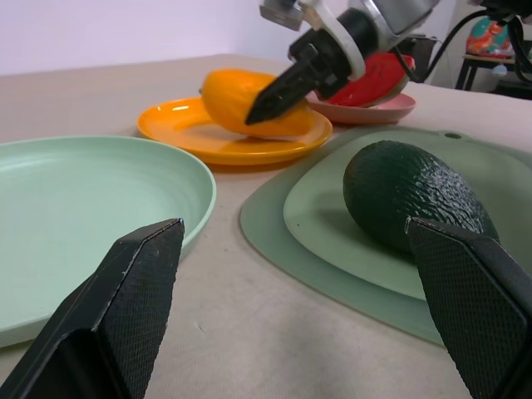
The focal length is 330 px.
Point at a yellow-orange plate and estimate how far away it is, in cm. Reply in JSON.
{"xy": [179, 124], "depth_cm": 33.6}
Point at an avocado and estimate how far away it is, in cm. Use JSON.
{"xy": [396, 182], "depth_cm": 15.4}
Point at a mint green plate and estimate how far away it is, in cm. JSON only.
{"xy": [318, 219], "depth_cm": 19.1}
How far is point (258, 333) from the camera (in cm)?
12.6
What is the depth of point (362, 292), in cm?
14.5
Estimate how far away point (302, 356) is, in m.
0.119
